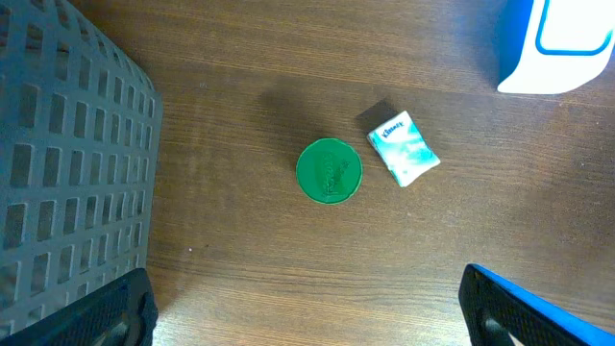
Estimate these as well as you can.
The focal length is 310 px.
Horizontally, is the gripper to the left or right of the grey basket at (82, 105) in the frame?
right
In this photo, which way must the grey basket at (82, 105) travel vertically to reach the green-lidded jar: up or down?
down
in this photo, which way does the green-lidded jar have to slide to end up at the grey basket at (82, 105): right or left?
left
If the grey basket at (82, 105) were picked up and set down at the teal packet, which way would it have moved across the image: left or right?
right
